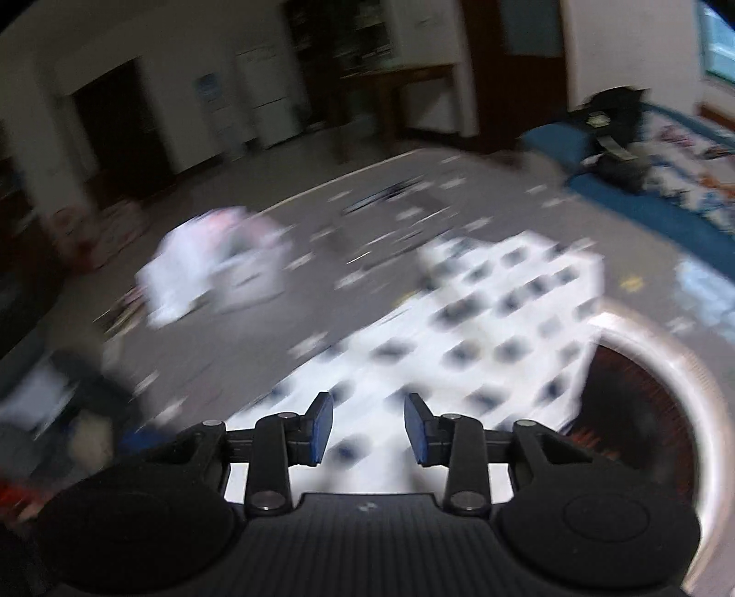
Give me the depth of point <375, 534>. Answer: 1.9 in, roughly.
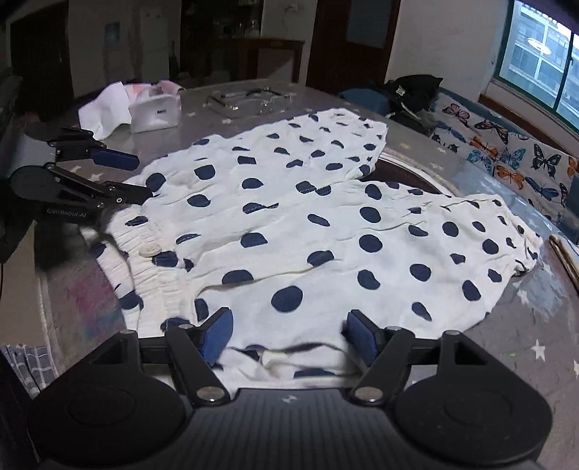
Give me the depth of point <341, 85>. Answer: 90.0 in, roughly.
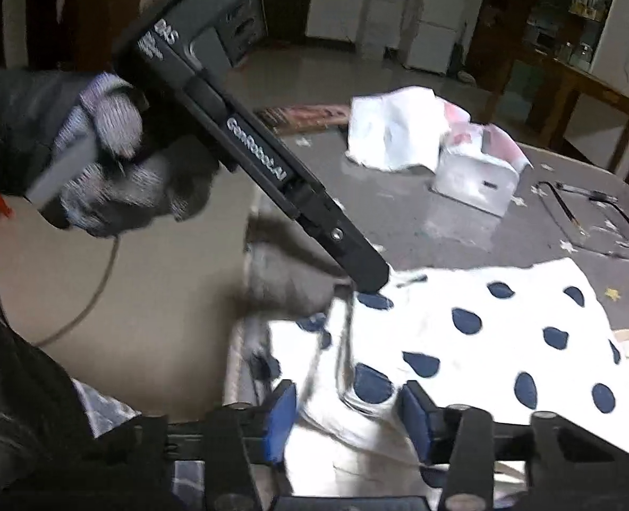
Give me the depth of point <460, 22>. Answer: 155.1 in, roughly.
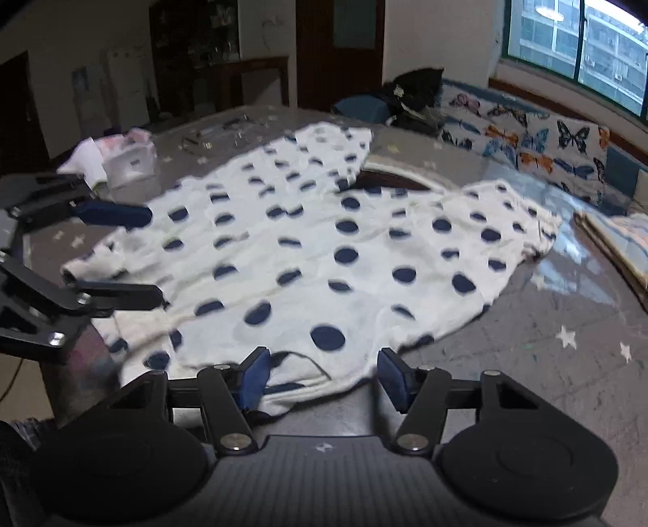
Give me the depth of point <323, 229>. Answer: 10.4 in, roughly.
